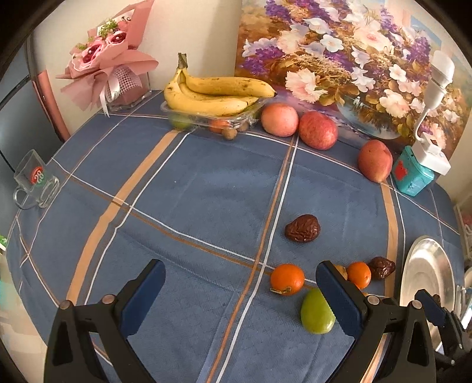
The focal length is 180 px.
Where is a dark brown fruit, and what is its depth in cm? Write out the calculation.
Location: (303, 229)
Endpoints: (297, 217), (307, 242)
Apparent size = √((307 - 297)² + (242 - 217)²) = 27 px
True size ≈ 3.2 cm
Distance = focal length · true size / apparent size = 180 · 3.2 / 27 = 21.3 cm
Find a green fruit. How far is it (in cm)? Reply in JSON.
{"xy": [317, 315], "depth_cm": 14.6}
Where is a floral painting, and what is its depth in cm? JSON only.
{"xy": [374, 96], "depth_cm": 23.4}
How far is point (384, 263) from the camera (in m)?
0.17
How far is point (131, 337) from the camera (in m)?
0.14
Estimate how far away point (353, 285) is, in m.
0.07
